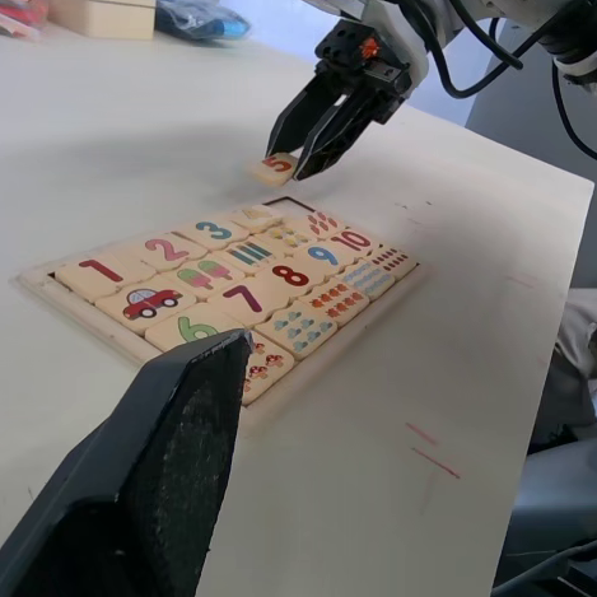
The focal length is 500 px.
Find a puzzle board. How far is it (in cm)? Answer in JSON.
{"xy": [279, 269], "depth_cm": 27.8}
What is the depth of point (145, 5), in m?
0.635
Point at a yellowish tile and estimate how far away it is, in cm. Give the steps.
Pixel: (197, 322)
Edge pixels: (147, 338), (223, 314)
Apparent size = sqrt((223 - 147)**2 + (338 - 314)**2) = 80 px
Real size ~ 3.5 cm
Distance from the camera = focal length * real size / apparent size = 500 * 3.5 / 80 = 21.9 cm
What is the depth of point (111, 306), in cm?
21.1
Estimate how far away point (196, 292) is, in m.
0.237
